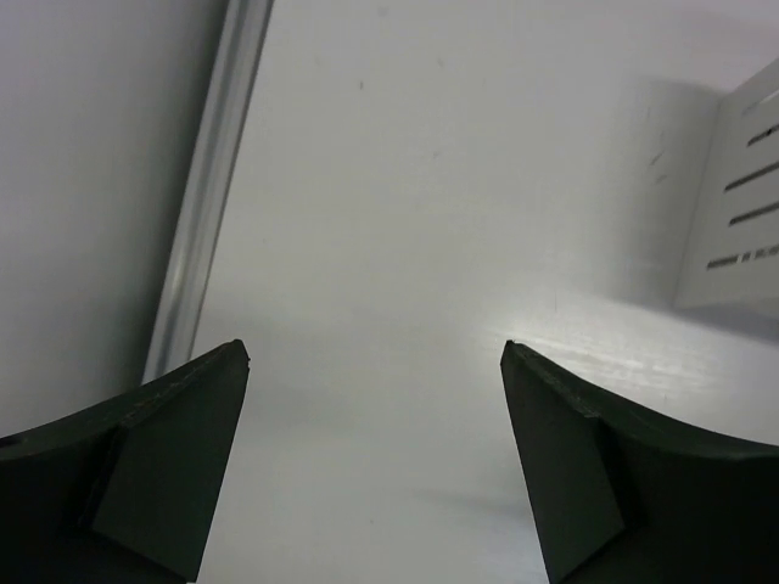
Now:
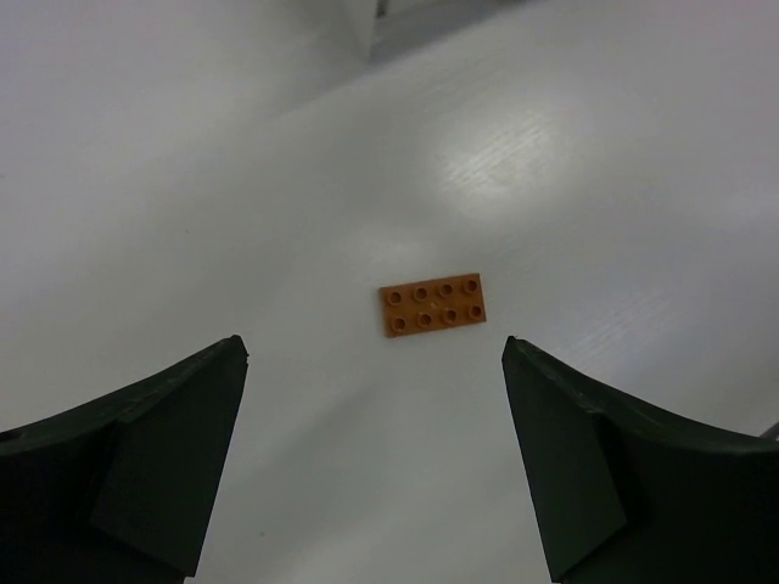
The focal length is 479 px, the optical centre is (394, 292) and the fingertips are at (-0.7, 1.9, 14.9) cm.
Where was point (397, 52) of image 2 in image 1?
[698, 318]
